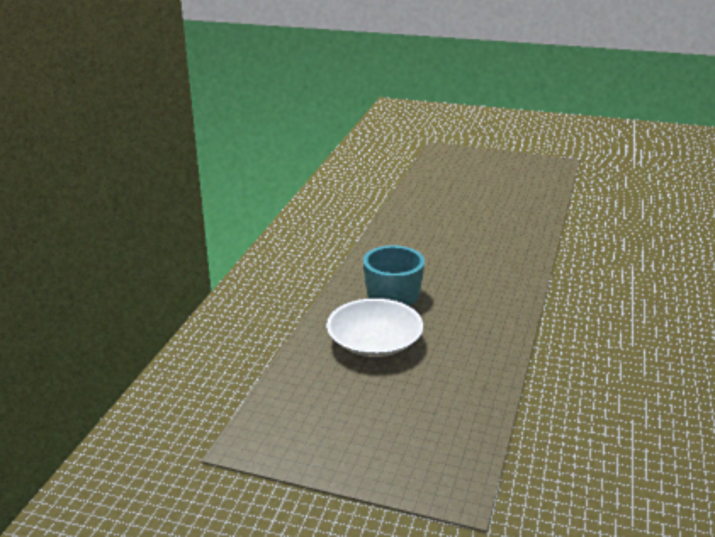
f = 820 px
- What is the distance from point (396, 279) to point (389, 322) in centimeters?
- 3.9 cm.
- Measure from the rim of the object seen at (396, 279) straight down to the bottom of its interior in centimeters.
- 2.9 cm.
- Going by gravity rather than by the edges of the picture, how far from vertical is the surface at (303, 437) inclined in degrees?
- 90 degrees.
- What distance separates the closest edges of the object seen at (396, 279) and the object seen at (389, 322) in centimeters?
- 1.2 cm.
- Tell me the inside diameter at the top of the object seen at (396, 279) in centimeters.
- 4.9 cm.
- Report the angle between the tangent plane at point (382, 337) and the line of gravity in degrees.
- 90 degrees.
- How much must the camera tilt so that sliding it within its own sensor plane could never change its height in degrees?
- 60 degrees.
